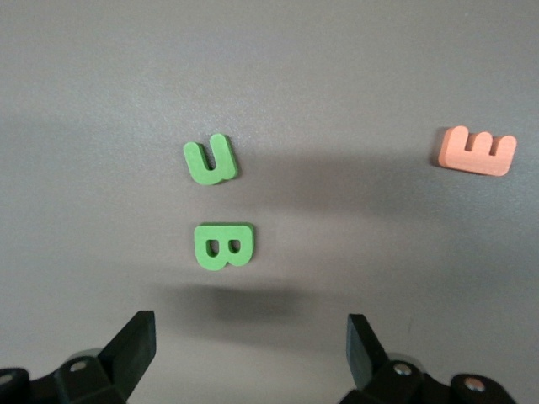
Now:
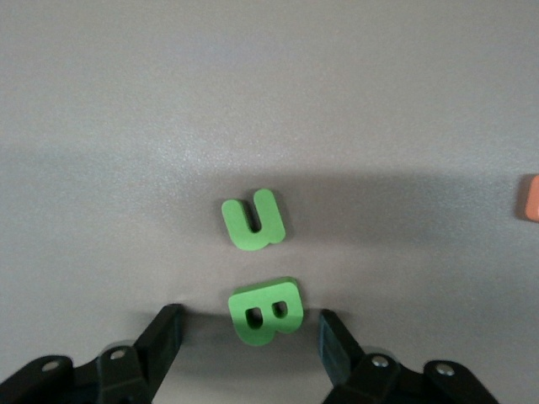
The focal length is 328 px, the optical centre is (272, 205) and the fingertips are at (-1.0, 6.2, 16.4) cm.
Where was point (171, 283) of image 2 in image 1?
[144, 213]
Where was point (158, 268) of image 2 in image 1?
[133, 200]
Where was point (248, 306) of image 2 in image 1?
[209, 237]
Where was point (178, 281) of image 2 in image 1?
[149, 211]
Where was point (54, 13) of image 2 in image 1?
out of view
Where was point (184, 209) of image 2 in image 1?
[153, 150]
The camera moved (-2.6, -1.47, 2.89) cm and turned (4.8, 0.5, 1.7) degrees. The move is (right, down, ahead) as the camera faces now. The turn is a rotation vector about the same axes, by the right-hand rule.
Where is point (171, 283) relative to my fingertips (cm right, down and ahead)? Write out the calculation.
In image 1: (144, 213)
Lens distortion: small
Corrected for the turn = (144, 213) rotated by (-4.8, -0.5, -1.7) degrees = (141, 245)
Shift in y = 245 - 283 = -38 px
Pixels from centre = 245 - 205 = 40 px
Depth = (focal length * move down - pixels from centre * move ahead) / shift = (328 * (-1.47) - 40 * 2.89) / (-38) = (-482.16 - 115.6) / (-38) = -597.76 / (-38) = 15.7 cm
Right of the camera = (x - centre x) * depth / focal length = (171 - 272) * 15.7 / 328 = -4.8 cm
Down from the camera = (y - centre y) * depth / focal length = (283 - 205) * 15.7 / 328 = 3.7 cm
Offset = (right, down, depth) - fingertips = (-4.8, 3.7, 15.7) - (-1.0, 6.2, 16.4) = (-3.8, -2.5, -0.7) cm
Would closing now pinch that exact spot? no
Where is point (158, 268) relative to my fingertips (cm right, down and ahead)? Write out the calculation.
In image 1: (133, 200)
Lens distortion: small
Corrected for the turn = (133, 200) rotated by (-4.8, -0.5, -1.7) degrees = (130, 232)
Shift in y = 232 - 268 = -36 px
Pixels from centre = 232 - 205 = 27 px
Depth = (focal length * move down - pixels from centre * move ahead) / shift = (328 * (-1.47) - 27 * 2.89) / (-36) = (-482.16 - 78.03) / (-36) = -560.19 / (-36) = 15.6 cm
Right of the camera = (x - centre x) * depth / focal length = (158 - 272) * 15.6 / 328 = -5.4 cm
Down from the camera = (y - centre y) * depth / focal length = (268 - 205) * 15.6 / 328 = 3.0 cm
Offset = (right, down, depth) - fingertips = (-5.4, 3.0, 15.6) - (-1.0, 6.2, 16.4) = (-4.4, -3.2, -0.8) cm
Would closing now pinch that exact spot? no
